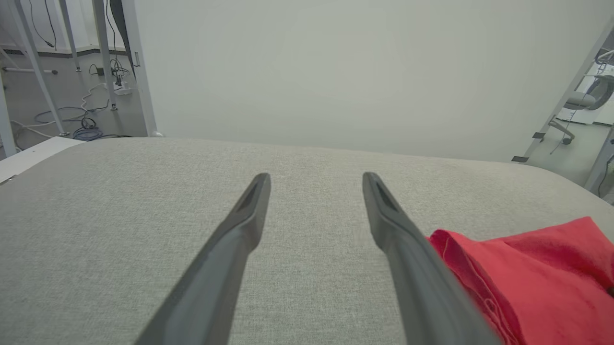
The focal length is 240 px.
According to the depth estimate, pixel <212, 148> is 40 cm from the camera.
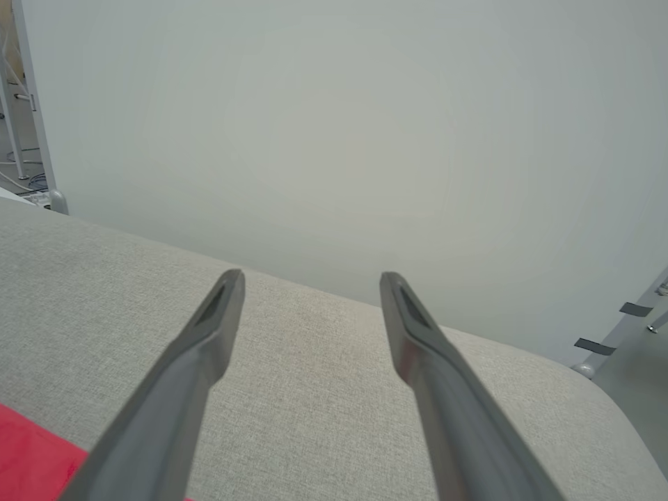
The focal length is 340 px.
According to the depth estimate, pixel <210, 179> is 64 cm from the camera.
